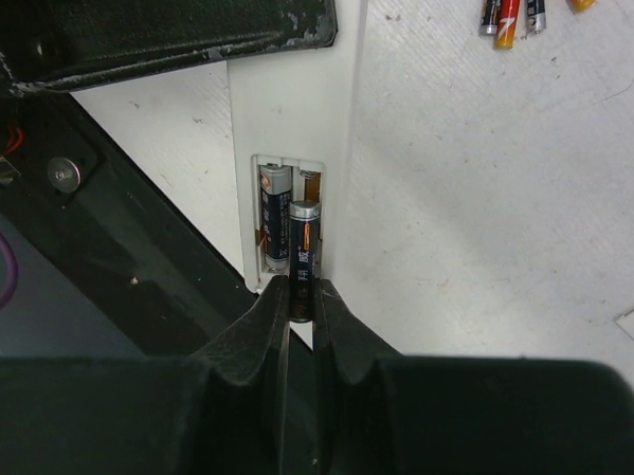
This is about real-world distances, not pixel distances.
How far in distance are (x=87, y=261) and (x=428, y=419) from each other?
1.328ft

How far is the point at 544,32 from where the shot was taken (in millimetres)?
257

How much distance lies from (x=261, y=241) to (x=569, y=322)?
0.915 ft

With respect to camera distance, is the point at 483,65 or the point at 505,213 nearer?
the point at 483,65

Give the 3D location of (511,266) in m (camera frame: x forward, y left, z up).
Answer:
(0.311, -0.144, -0.021)

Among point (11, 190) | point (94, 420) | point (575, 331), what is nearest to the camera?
point (94, 420)

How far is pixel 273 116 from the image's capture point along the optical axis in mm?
116

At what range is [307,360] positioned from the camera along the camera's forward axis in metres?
0.370

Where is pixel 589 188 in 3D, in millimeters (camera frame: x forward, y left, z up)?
(284, -185, 33)

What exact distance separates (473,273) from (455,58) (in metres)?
0.154

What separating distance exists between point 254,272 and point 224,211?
192 mm

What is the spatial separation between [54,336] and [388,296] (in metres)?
0.336

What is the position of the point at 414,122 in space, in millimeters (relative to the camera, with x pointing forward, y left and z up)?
(288, -67, 80)

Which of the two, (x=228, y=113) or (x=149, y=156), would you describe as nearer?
(x=228, y=113)

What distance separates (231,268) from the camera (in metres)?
0.354

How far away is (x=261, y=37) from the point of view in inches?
3.81

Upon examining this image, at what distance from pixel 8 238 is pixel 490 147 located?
42.1 centimetres

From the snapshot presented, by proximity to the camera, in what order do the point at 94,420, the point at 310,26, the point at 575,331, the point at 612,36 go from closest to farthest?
the point at 94,420 → the point at 310,26 → the point at 612,36 → the point at 575,331

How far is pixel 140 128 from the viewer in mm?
323

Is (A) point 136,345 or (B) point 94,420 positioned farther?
(A) point 136,345

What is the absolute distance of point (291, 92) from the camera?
0.364ft

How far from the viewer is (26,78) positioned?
98mm

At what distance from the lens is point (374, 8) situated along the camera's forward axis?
268mm
